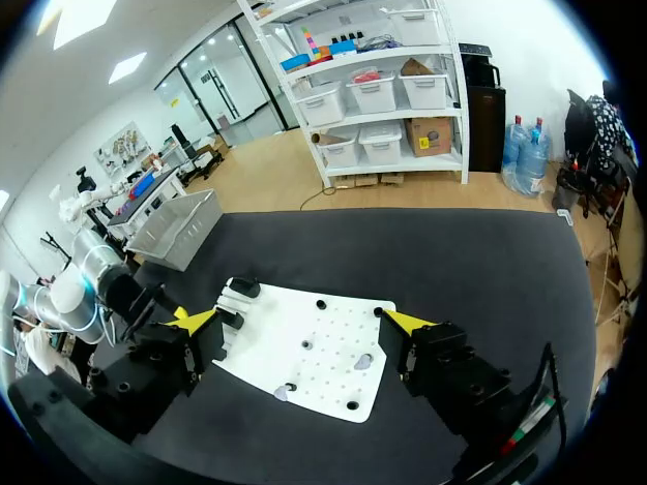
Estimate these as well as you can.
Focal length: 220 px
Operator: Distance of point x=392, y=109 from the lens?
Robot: About 44.7 inches from the camera.
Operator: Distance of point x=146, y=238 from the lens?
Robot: About 23.0 inches from the camera.
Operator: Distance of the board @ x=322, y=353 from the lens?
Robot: About 9.9 inches from the camera.
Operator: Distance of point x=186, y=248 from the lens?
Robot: About 18.5 inches from the camera.
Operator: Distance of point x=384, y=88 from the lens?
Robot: About 40.3 inches from the camera.
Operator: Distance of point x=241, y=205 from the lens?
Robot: About 84.8 inches from the camera.
